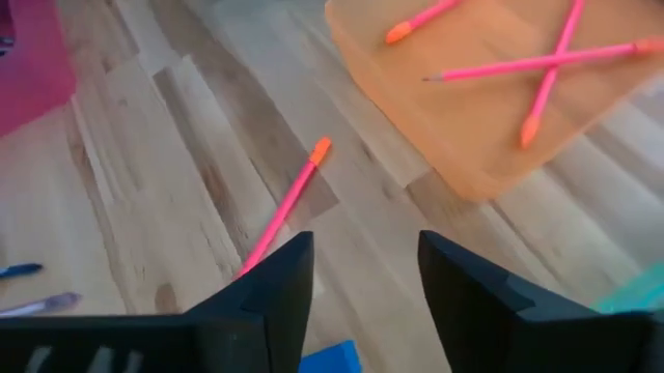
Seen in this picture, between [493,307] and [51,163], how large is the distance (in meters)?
0.408

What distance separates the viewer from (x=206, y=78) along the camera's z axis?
0.331 meters

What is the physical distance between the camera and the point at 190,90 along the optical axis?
0.329 meters

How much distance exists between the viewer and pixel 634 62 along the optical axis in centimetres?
26.1

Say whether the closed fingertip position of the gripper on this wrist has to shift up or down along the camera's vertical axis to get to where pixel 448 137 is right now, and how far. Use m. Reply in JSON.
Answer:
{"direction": "up", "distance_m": 0.058}

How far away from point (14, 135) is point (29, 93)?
5.5 cm

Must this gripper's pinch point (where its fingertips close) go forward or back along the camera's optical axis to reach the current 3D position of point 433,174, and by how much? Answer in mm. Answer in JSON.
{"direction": "forward", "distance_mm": 147}

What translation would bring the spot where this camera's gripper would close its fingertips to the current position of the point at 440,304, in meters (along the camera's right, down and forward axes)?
(0.016, 0.012, -0.021)

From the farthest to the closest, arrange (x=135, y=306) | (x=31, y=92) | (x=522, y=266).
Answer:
1. (x=31, y=92)
2. (x=135, y=306)
3. (x=522, y=266)

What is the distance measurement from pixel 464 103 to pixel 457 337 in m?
0.233

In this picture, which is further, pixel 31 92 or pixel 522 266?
pixel 31 92

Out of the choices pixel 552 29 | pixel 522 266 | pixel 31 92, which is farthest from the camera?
pixel 31 92

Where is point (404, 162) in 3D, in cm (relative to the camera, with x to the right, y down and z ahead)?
(5.1, -2.0, 26.4)

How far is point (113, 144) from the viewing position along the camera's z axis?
32.0cm

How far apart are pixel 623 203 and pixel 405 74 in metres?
0.187

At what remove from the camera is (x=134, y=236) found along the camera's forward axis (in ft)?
0.915

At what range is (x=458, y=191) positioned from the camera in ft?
0.815

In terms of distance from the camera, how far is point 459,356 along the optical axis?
0.079 metres

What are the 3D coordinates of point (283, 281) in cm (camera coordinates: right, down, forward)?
(-1.2, 2.0, 7.1)

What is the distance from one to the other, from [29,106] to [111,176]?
0.429 ft

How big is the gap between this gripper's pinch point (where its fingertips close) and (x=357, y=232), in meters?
0.141

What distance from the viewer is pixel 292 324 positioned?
0.251ft

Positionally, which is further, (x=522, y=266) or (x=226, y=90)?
(x=226, y=90)

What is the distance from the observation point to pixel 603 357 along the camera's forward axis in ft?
0.134

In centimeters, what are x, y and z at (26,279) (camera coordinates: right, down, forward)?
(-26.4, 7.8, 28.1)

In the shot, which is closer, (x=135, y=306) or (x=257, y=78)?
(x=135, y=306)

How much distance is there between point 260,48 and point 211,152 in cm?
12.0
